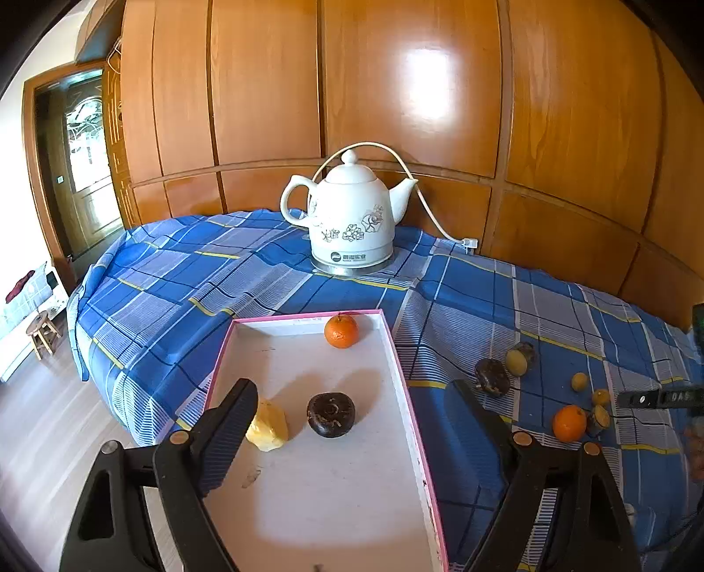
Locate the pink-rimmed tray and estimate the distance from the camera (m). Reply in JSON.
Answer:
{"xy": [404, 398], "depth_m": 0.236}

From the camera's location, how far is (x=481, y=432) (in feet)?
0.247

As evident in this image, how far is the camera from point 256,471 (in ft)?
0.647

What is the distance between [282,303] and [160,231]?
0.602m

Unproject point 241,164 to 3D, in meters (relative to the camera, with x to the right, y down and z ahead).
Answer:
(-0.312, -0.410, 0.657)

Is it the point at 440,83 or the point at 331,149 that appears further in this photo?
the point at 331,149

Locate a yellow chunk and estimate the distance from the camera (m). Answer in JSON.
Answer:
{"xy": [269, 426], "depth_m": 0.208}

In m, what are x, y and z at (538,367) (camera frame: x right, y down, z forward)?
(0.247, 0.079, 0.286)

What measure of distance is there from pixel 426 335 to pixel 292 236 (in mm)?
380

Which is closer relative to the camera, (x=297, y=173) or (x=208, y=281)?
(x=208, y=281)

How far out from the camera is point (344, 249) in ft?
1.403

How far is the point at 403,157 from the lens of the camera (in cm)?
49.3

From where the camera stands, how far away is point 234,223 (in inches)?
27.18

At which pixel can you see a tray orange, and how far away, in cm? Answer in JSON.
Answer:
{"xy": [341, 331], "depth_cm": 30.1}

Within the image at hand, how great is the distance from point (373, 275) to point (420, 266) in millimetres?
95

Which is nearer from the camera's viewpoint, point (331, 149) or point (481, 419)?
point (481, 419)

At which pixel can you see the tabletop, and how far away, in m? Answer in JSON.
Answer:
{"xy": [462, 308], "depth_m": 0.375}

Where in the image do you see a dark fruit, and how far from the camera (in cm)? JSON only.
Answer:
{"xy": [331, 415], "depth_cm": 22.1}

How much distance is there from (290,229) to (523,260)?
1.765 feet

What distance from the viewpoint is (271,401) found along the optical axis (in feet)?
0.851

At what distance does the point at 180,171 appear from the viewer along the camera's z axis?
757mm

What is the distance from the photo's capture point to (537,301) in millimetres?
394

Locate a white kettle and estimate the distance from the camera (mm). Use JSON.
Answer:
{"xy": [352, 220], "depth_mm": 399}
